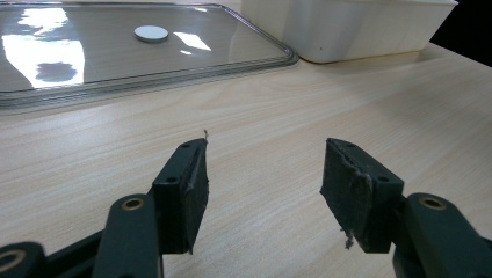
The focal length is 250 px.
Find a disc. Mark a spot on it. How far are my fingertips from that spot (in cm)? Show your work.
Where the fingertips would meet: pixel (267, 155), depth: about 11.4 cm
Disc: pixel (151, 33), depth: about 27.5 cm
Forward = object depth - fingertip depth = 27.5 - 11.4 = 16.1 cm
Right of the fingertips: about -11.3 cm
Down from the fingertips: about -12.4 cm
Straight-line distance = sqrt(forward^2 + right^2 + down^2) = sqrt(16.1^2 + (-11.3)^2 + (-12.4)^2) = 23.3 cm
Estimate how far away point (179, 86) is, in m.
0.220
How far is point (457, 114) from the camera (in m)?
0.282
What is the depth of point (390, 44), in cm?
35.1
